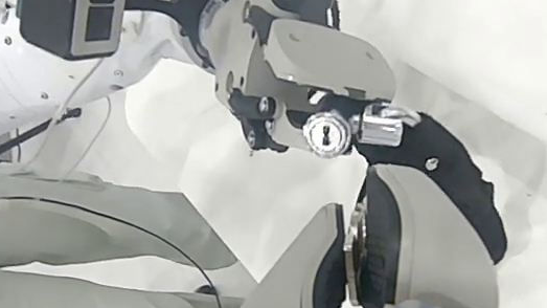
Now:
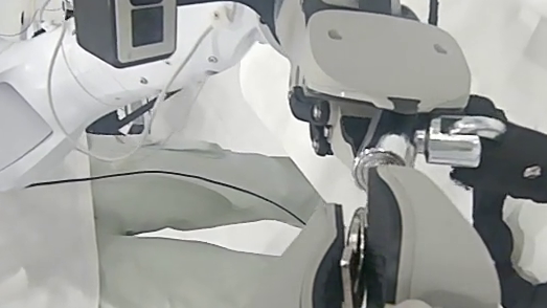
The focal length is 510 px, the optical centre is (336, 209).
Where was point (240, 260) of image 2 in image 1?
[114, 296]
